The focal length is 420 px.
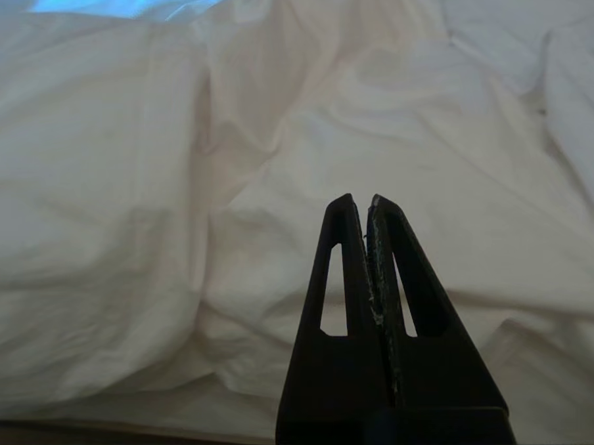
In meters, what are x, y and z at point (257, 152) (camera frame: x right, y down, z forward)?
(-0.031, -0.056, 0.350)

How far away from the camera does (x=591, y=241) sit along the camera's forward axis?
26.0 centimetres

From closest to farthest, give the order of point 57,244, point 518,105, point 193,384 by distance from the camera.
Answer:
1. point 57,244
2. point 518,105
3. point 193,384

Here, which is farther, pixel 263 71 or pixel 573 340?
pixel 263 71

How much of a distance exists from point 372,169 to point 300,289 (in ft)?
0.304

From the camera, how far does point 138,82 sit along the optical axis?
0.322 m

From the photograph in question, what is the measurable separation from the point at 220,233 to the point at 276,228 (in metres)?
0.046

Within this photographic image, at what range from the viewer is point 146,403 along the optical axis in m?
0.439

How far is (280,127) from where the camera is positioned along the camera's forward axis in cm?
36.3

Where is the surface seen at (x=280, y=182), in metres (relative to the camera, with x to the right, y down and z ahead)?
(-0.011, -0.028, 0.300)

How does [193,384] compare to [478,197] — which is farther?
[193,384]

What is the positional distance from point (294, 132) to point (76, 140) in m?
0.152

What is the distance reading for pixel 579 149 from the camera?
0.942ft

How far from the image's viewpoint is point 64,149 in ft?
0.936

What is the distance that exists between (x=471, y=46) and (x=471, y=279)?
282 millimetres

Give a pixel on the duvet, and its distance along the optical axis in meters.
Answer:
(438, 151), 0.280 meters

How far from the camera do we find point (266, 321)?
27.9 cm

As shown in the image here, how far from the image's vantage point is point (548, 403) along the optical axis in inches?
13.43
